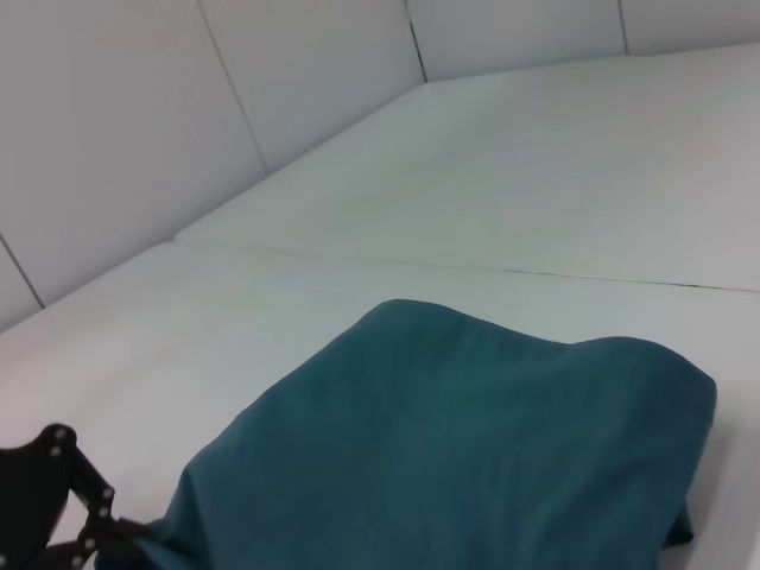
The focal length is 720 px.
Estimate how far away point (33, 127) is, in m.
0.86
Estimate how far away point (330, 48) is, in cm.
117.0
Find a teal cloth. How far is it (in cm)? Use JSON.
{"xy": [447, 439], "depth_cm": 38.7}
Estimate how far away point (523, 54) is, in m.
1.16
